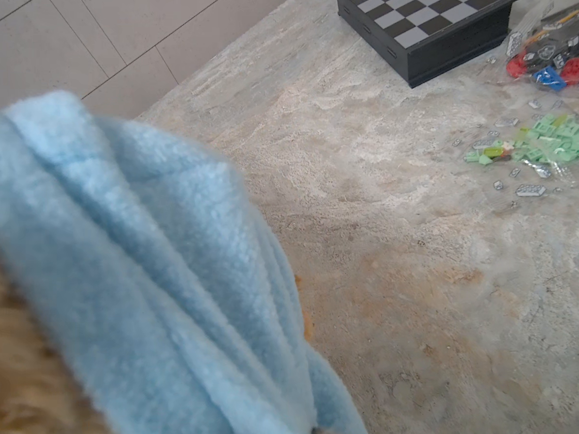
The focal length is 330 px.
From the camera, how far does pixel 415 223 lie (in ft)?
0.91

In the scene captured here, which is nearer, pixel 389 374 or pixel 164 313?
pixel 164 313

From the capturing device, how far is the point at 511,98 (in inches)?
12.84

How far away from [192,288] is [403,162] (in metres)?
0.29

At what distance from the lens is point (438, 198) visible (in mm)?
283

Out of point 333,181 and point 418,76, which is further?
point 418,76

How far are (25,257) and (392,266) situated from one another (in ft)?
0.78

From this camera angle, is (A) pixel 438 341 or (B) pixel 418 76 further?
(B) pixel 418 76

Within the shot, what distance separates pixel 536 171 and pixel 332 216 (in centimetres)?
16.9

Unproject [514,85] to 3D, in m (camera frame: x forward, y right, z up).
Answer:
(0.335, 0.225, 0.121)

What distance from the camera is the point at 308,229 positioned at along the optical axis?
31.3 centimetres

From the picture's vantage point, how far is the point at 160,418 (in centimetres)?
6.6

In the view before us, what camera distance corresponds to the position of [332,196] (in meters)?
0.33

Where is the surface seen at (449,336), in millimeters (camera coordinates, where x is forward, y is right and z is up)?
(211, 110, -77)

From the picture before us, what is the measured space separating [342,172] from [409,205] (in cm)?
8.2

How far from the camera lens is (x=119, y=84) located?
2.055ft

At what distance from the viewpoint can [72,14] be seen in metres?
0.56

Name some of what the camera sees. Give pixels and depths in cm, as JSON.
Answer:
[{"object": "light blue hoodie", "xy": [137, 263], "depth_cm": 7.2}]
